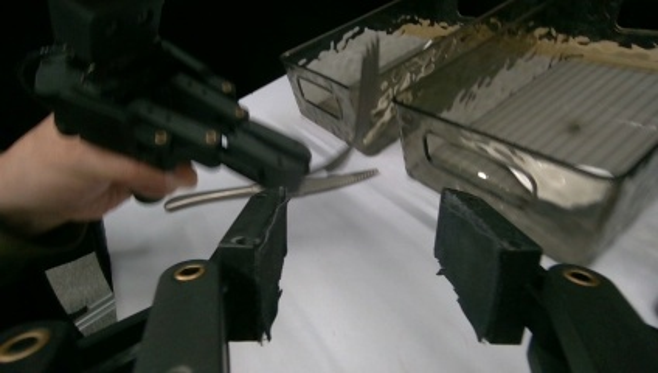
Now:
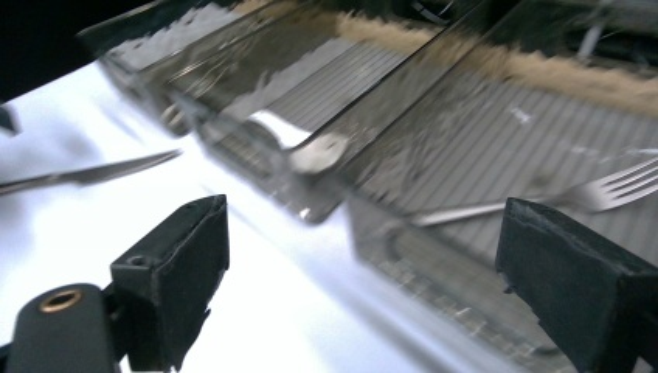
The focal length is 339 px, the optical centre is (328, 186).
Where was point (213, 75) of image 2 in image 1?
hidden
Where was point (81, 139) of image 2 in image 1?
hidden
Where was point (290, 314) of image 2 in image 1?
out of view
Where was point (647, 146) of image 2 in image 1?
out of view
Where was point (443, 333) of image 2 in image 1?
out of view
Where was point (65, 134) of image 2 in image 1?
hidden
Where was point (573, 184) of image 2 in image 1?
out of view
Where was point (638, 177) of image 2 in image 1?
out of view
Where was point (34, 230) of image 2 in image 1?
hidden
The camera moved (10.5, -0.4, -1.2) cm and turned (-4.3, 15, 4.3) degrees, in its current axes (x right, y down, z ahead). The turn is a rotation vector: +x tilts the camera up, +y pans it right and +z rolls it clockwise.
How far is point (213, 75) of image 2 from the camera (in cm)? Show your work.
Match in image 1: hidden, so can't triangulate
Depth ≈ 33.6 cm
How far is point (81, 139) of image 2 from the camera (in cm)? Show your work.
Match in image 1: hidden, so can't triangulate
Depth ≈ 37.2 cm
